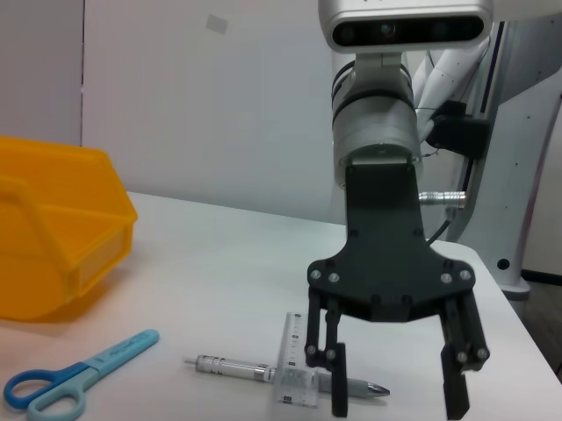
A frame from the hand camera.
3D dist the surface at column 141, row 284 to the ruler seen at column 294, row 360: 7.2 inches
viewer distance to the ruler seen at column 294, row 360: 16.2 inches
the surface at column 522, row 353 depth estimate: 19.0 inches
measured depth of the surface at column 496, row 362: 18.0 inches
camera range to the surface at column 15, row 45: 27.6 inches
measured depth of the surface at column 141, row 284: 20.4 inches
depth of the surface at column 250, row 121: 31.9 inches
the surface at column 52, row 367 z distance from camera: 14.8 inches
